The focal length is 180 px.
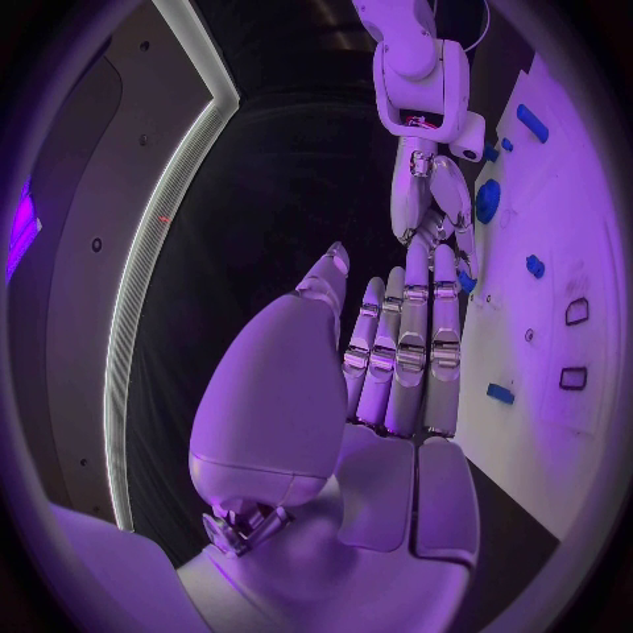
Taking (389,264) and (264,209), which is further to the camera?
(264,209)

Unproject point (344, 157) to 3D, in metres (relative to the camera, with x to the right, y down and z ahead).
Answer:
(0.112, -0.571, 0.670)

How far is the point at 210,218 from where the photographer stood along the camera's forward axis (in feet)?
2.60

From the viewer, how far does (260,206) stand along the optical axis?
0.72m

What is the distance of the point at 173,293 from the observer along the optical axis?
2.481 feet

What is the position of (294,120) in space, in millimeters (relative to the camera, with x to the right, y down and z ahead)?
(-146, -938, 809)

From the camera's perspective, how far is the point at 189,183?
3.057 feet

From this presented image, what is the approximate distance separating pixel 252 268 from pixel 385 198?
558 millimetres

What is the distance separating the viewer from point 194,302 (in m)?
0.71

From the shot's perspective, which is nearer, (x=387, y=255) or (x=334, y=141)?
(x=387, y=255)

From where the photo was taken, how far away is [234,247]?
2.330 ft

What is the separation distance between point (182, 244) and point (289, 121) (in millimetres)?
852

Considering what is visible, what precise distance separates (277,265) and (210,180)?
2.603 ft

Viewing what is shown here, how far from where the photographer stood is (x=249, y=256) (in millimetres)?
680

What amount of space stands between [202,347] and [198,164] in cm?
111.6

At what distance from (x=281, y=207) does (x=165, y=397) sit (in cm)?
90.2

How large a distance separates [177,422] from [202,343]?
13.23 inches

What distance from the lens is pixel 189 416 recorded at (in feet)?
1.99

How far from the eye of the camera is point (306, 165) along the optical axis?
2.324 ft

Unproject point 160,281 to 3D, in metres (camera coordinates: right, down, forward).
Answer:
(-0.951, -0.175, 0.811)
